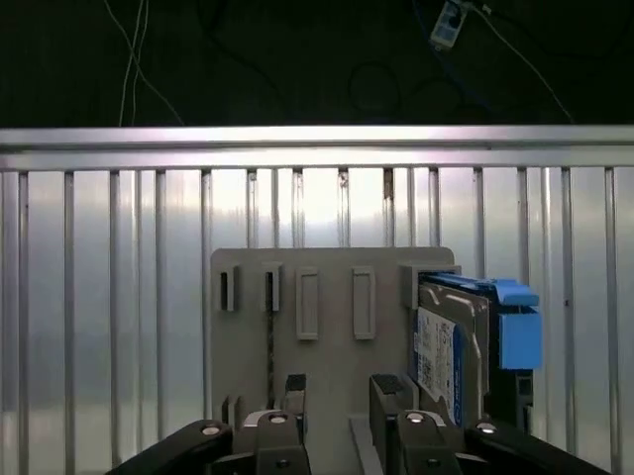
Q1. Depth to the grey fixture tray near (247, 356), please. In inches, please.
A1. Around 13.2 in

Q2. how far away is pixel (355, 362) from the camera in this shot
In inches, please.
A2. Around 13.1 in

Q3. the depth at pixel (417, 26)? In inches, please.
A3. Around 45.9 in

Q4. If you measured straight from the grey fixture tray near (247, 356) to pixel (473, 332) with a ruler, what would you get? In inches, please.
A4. Around 7.8 in

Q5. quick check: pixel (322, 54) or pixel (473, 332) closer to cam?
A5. Pixel (473, 332)

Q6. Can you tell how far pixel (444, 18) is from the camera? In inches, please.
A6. Around 46.1 in

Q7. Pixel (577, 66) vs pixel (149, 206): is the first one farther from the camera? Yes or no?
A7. Yes

